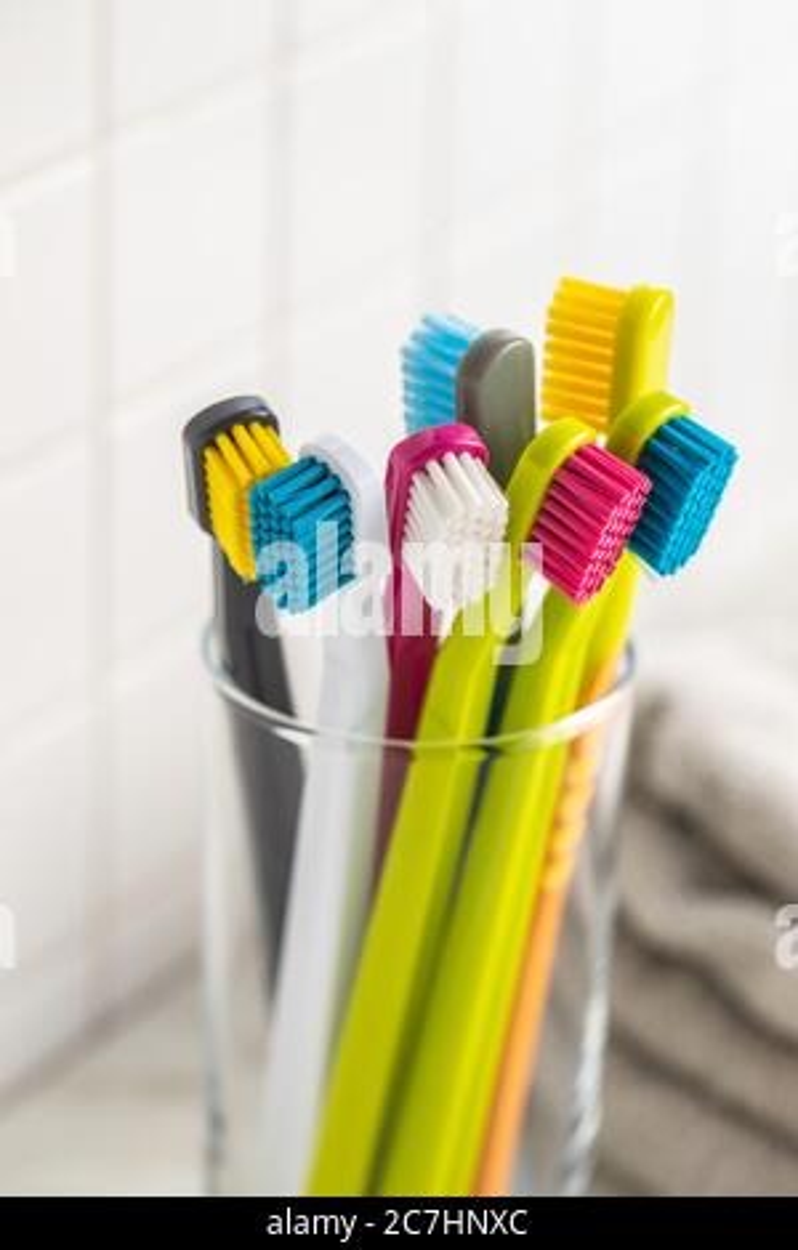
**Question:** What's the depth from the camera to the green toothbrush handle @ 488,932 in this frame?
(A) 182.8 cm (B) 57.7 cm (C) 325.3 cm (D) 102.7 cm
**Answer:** (B) 57.7 cm

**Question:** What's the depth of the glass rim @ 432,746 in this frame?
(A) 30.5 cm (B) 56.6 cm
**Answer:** (B) 56.6 cm

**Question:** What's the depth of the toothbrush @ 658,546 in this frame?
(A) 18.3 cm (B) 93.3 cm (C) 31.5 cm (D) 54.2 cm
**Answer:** (D) 54.2 cm

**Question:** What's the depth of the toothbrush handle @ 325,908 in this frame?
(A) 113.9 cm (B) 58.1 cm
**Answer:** (B) 58.1 cm

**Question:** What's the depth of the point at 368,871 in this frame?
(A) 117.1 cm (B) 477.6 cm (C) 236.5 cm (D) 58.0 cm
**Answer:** (D) 58.0 cm

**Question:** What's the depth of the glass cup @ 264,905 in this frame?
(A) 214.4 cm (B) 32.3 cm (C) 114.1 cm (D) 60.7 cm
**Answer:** (D) 60.7 cm

